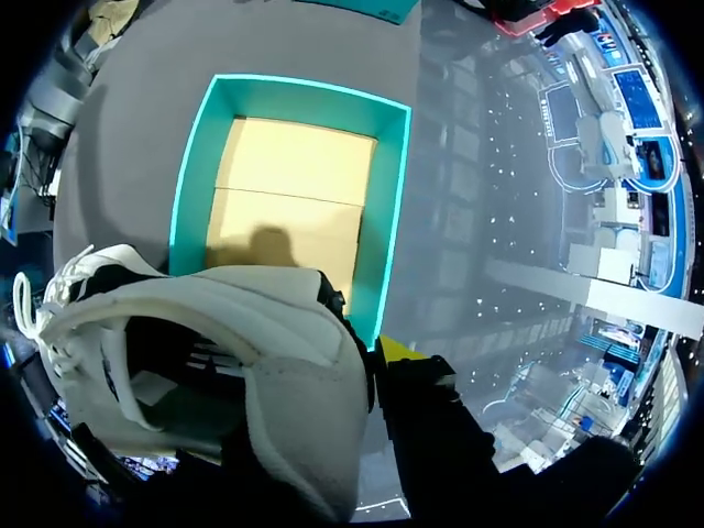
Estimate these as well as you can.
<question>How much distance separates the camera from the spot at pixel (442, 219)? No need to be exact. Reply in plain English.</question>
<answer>The camera sees the spot at pixel (442, 219) at a depth of 49 cm.</answer>
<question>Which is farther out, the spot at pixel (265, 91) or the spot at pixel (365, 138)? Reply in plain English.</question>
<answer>Of the spot at pixel (265, 91) and the spot at pixel (365, 138), the one with the larger depth is the spot at pixel (365, 138).</answer>
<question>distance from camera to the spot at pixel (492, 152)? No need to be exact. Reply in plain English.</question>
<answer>From the lens, the spot at pixel (492, 152) is about 51 cm away.</answer>
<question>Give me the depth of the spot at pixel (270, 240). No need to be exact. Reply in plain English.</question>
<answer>The camera depth at the spot at pixel (270, 240) is 39 cm.</answer>
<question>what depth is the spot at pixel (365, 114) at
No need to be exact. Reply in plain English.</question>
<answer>From where the picture was taken, the spot at pixel (365, 114) is about 33 cm away.</answer>
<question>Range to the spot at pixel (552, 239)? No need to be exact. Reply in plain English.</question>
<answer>Relative to the camera, the spot at pixel (552, 239) sits at a depth of 64 cm.</answer>
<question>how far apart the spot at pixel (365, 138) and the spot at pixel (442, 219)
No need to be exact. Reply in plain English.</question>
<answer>The real-world distance between the spot at pixel (365, 138) and the spot at pixel (442, 219) is approximately 24 cm.</answer>
